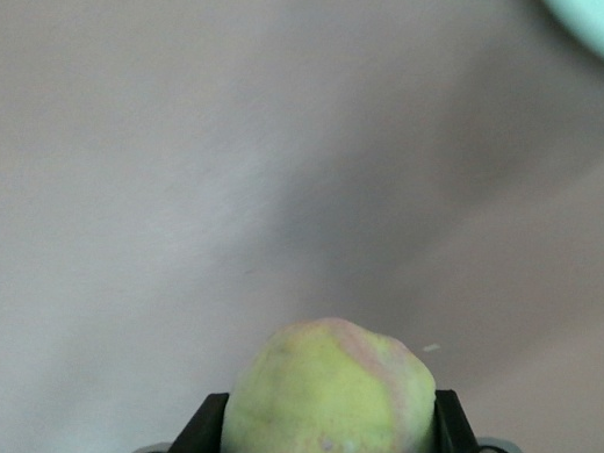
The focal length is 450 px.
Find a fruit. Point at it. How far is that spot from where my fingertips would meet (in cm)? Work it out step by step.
Where the fingertips would meet: at (332, 407), depth ≈ 16.4 cm
Fruit: at (329, 424), depth ≈ 11.7 cm
Forward = object depth - fingertip depth = 11.7 - 16.4 = -4.7 cm
Right of the fingertips ≈ 0.2 cm
Down from the fingertips ≈ -1.3 cm
Total distance = sqrt(forward^2 + right^2 + down^2) = sqrt((-4.7)^2 + 0.2^2 + (-1.3)^2) = 4.9 cm
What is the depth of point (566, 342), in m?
0.299
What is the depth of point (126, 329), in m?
0.375
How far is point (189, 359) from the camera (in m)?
0.382
